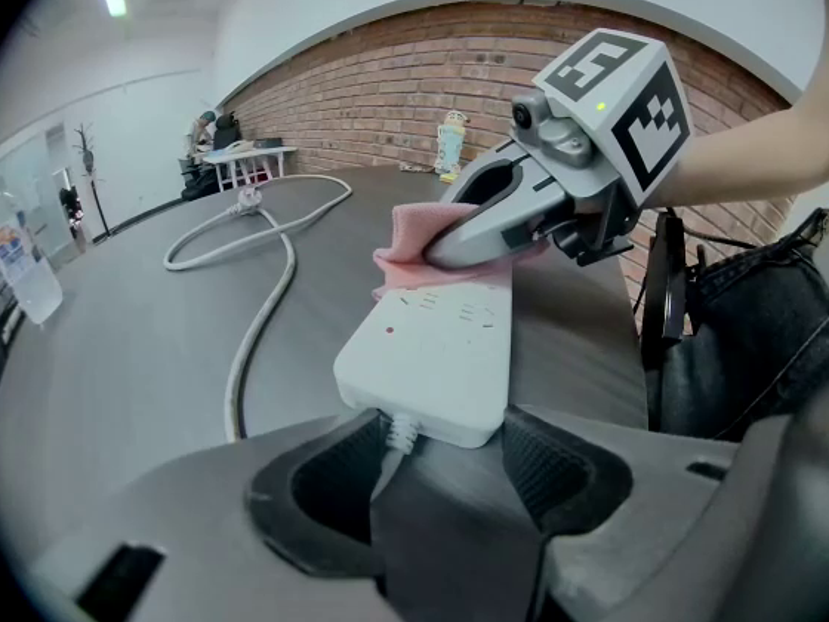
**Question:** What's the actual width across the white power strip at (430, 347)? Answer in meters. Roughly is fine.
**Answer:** about 0.09 m

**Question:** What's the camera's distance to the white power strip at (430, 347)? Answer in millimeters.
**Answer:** about 115 mm

